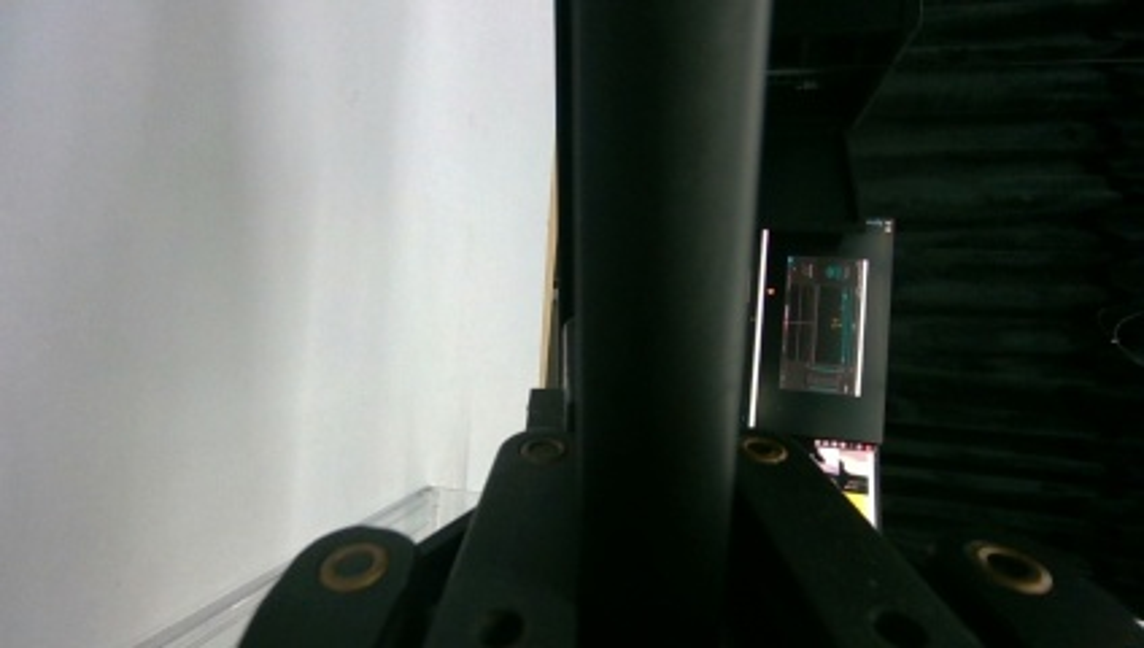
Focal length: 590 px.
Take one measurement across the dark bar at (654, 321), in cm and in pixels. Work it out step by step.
Physical size ≈ 1.4 cm
Edge pixels: (577, 316), (744, 327)
Apparent size = √((744 - 577)² + (327 - 316)²) = 167 px
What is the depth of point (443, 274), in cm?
27.6
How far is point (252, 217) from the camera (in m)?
0.16
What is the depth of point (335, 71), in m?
0.19
